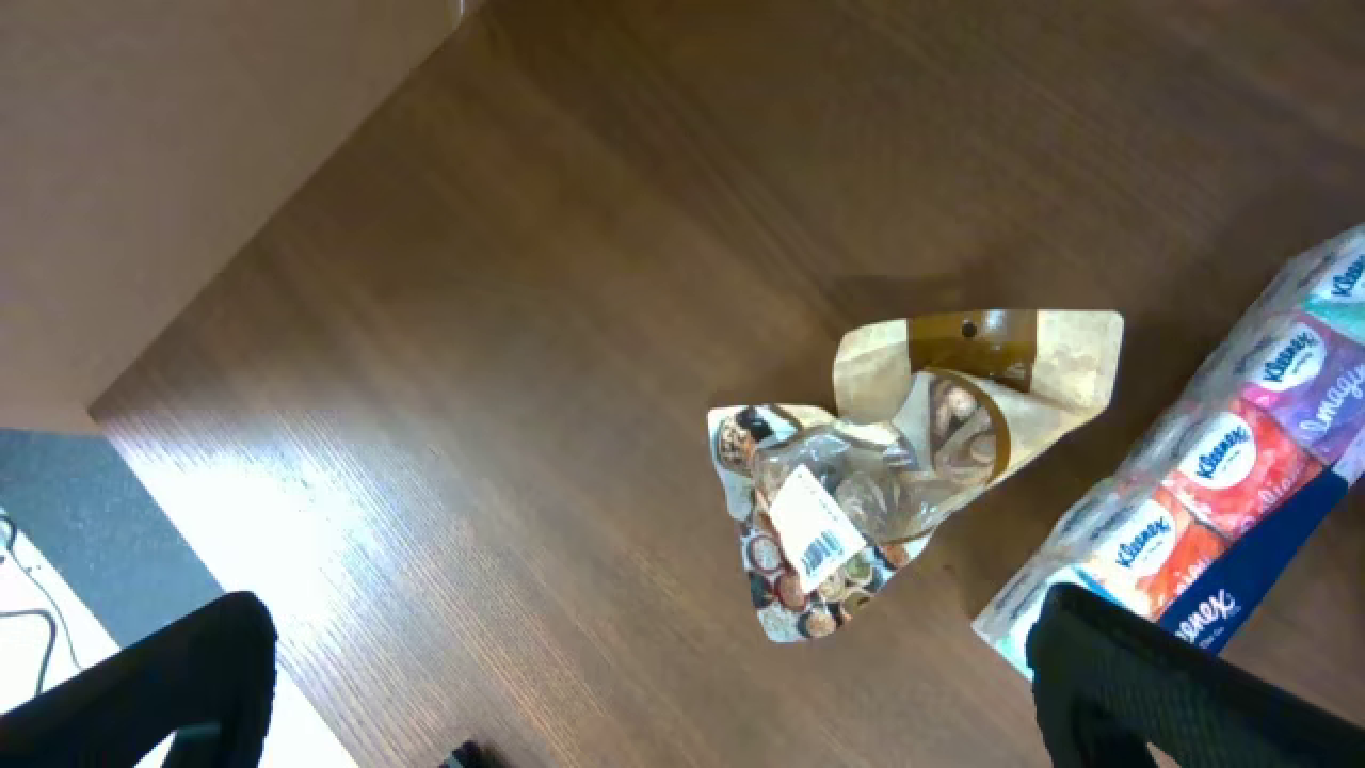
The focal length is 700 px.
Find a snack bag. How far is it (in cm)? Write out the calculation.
Pixel: (969, 385)
Edge pixels: (740, 538), (1121, 324)
Size in the image = √((1121 - 740)² + (538 - 324)²) = 437 px
Physical size ≈ 20.5 cm
Depth = focal length · physical size / size in the image = 700 · 20.5 / 437 = 32.8 cm
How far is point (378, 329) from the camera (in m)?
0.456
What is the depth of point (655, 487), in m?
0.410
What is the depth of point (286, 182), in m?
0.475
